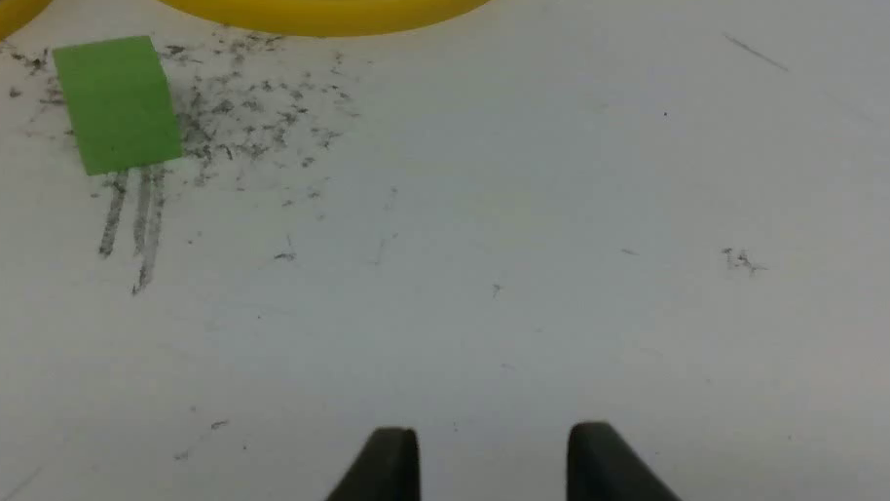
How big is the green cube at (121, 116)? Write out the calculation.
True size ~ 4.6 cm
Endpoints: (103, 41), (133, 165)
Apparent size = sqrt((133 - 103)**2 + (165 - 41)**2) = 128 px
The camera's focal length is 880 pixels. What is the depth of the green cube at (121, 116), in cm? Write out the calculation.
Depth = focal length * true size / apparent size = 880 * 4.6 / 128 = 31.6 cm
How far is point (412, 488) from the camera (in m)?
0.102
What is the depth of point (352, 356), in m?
0.274
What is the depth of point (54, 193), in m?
0.318
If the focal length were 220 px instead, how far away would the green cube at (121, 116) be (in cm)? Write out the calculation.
Depth = focal length * true size / apparent size = 220 * 4.6 / 128 = 7.9 cm
